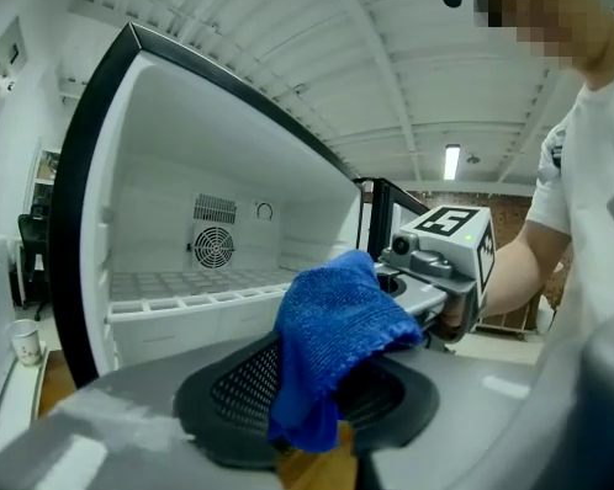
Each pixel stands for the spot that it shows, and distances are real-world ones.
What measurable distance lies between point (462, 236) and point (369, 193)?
25.4 centimetres

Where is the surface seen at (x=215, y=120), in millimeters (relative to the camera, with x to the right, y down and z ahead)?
(-87, -120, 145)

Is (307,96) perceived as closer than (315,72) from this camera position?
No

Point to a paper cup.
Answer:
(26, 342)

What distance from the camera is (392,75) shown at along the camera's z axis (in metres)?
1.33

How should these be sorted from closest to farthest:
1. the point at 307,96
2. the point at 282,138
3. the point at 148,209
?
the point at 282,138
the point at 148,209
the point at 307,96

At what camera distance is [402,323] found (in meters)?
0.08

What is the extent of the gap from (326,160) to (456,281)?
8.49 inches

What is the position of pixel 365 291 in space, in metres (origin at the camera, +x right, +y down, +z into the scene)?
(0.031, 0.024, 0.095)

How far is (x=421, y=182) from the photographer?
3365 millimetres

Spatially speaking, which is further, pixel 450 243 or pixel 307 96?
pixel 307 96

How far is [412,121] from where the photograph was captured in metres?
2.06

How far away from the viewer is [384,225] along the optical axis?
0.34 metres

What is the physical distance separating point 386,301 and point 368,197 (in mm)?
312

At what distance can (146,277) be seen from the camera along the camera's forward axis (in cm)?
21.8

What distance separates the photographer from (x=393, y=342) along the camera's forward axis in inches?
3.03

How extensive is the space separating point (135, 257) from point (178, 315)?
0.556 feet

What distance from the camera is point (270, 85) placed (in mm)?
1826
